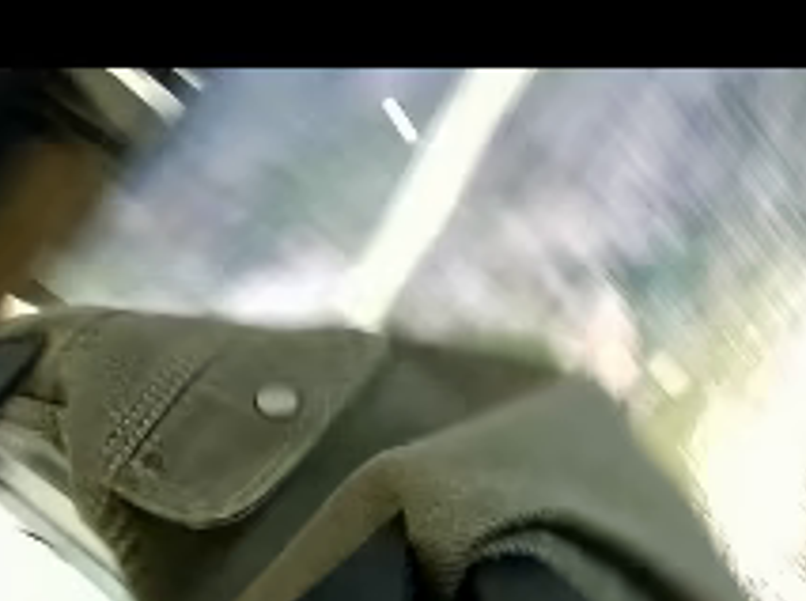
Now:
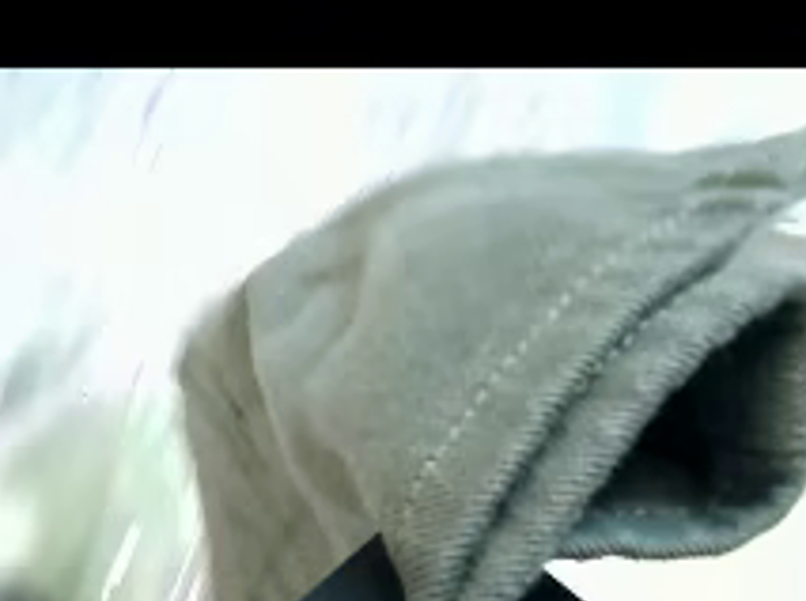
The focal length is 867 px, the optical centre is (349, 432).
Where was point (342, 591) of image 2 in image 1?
on the gripper
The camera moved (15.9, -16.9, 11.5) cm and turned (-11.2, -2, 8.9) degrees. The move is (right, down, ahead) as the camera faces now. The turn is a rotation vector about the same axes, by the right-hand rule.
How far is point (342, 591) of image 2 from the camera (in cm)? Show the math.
Match in image 1: it moves with the camera, so can't triangulate
Estimated depth ≈ 12.8 cm
